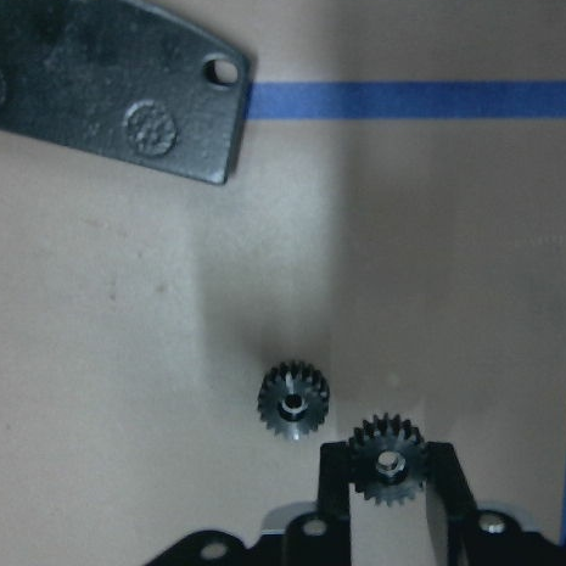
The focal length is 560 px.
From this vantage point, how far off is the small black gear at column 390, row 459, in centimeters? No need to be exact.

15 centimeters

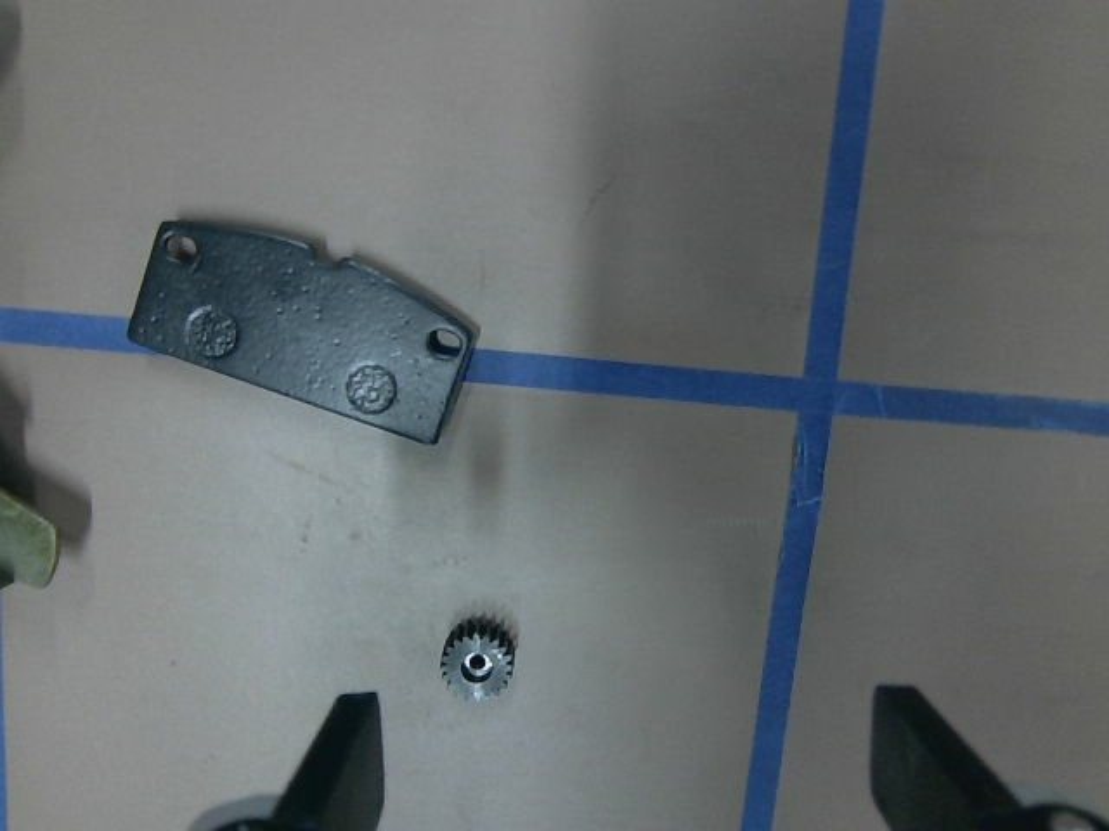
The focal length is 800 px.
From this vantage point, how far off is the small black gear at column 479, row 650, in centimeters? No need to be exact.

24 centimeters

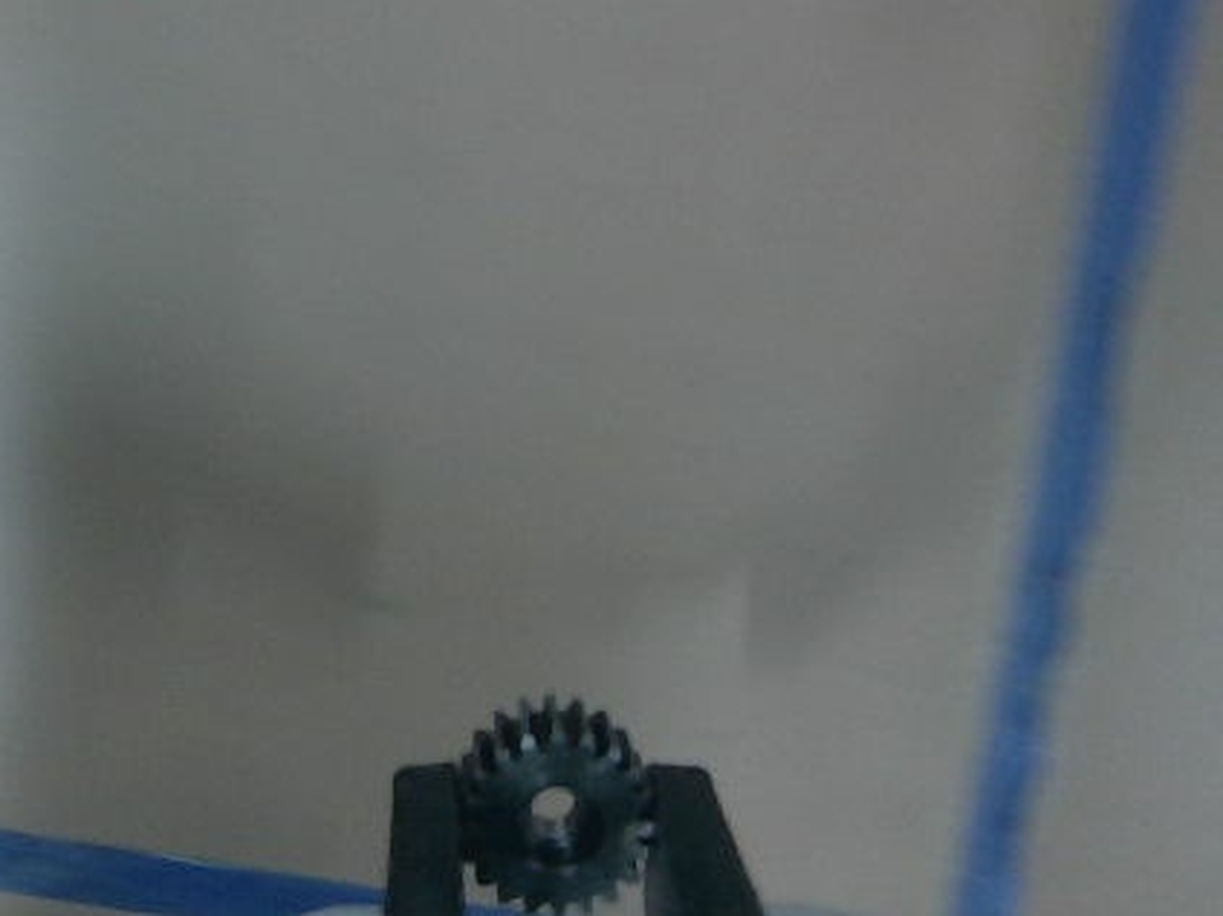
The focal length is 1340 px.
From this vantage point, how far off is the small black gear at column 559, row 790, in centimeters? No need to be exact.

15 centimeters

